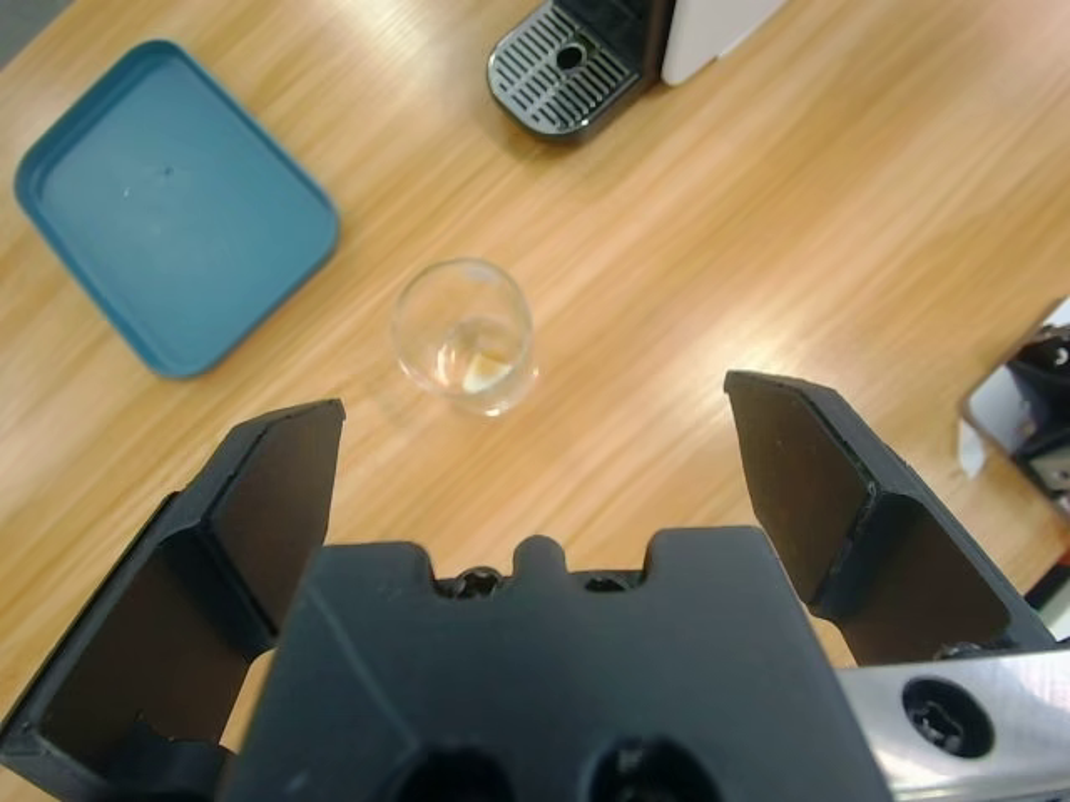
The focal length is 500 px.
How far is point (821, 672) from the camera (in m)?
0.044
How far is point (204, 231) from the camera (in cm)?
34.7
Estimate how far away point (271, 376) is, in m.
0.336
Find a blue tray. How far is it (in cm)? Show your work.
Location: (164, 199)
Edges: (87, 290), (258, 126)
Apparent size = √((258 - 87)² + (290 - 126)²) = 237 px
True size ≈ 16.9 cm
Distance = focal length · true size / apparent size = 500 · 16.9 / 237 = 35.7 cm
